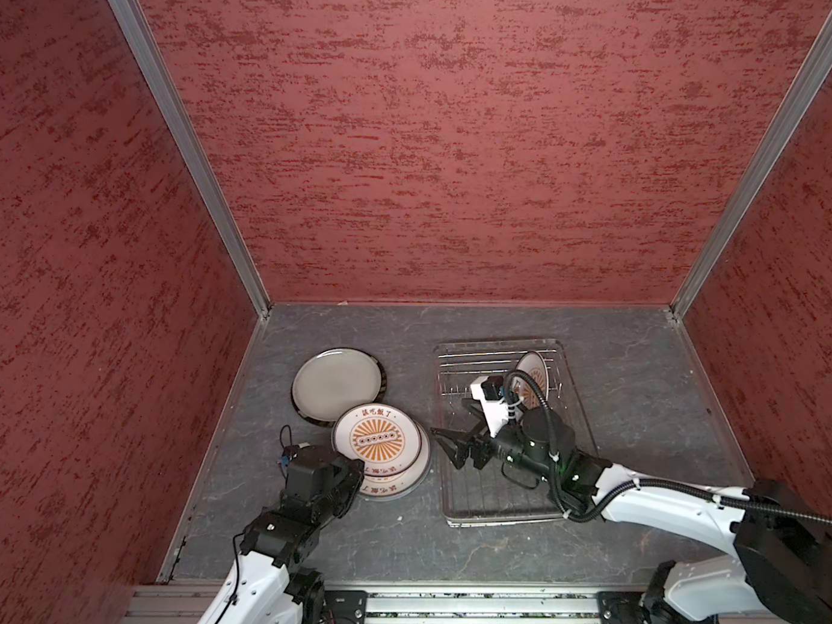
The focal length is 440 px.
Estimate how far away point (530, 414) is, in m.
0.625
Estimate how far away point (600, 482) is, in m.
0.599
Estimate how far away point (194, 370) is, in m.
0.952
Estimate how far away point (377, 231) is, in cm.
108.8
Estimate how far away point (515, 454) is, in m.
0.677
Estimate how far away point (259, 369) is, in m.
1.110
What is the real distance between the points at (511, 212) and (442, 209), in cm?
16.4
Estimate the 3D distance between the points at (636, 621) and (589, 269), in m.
0.816
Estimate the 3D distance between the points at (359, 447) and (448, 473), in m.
0.191
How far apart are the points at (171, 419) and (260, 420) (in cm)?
18.2
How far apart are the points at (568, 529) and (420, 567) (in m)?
0.293
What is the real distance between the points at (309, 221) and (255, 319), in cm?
38.0
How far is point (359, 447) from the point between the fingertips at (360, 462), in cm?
3.3
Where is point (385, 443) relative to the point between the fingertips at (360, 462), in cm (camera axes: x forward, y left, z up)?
4.9, -4.0, 2.6
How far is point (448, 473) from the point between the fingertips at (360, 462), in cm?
18.4
